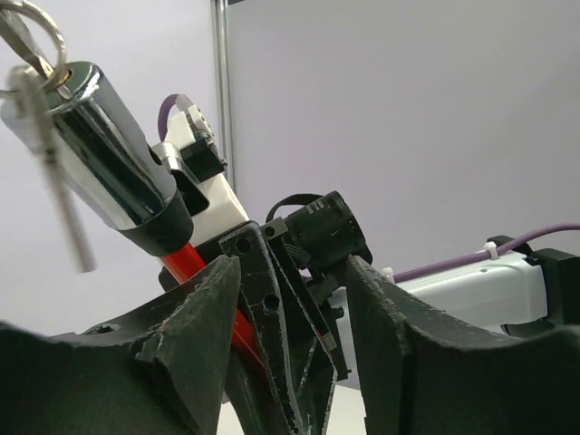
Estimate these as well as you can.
If we only count the gripper's forward direction, how far is the shiny chrome cylindrical lock barrel from the fingertips in millimeters? Format: JSON
Answer: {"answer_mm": 19}
The shiny chrome cylindrical lock barrel: left or right of the hand? Format: JSON
Answer: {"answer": "left"}
What is the lateral distance, with direction, from the gripper tips to the silver key at (x=45, y=136) in millimeters? Format: JSON Positive means right.
Answer: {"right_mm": -85}
Please report the distance between the lens and the silver key at (x=45, y=136). [millimeters] Format: JSON
Answer: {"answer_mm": 121}
